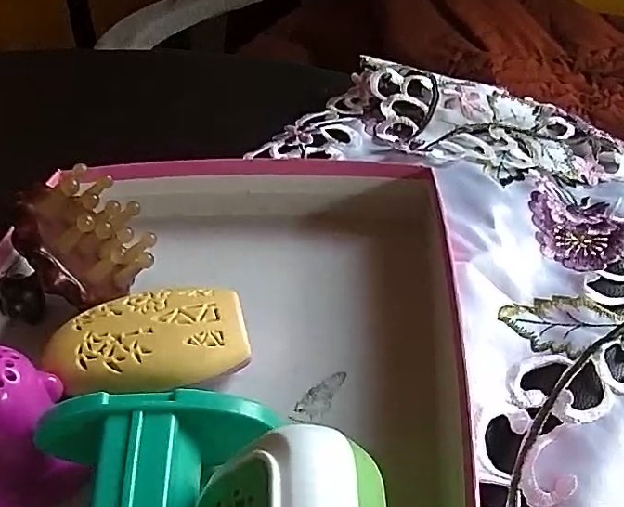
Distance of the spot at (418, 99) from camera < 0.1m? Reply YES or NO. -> NO
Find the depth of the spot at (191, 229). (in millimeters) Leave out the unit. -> 271
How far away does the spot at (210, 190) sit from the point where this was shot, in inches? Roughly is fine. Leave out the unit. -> 11
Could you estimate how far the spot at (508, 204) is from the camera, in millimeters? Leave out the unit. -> 295
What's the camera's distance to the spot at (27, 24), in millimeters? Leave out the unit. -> 991
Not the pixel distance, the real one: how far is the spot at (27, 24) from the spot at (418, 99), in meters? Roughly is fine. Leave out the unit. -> 0.97
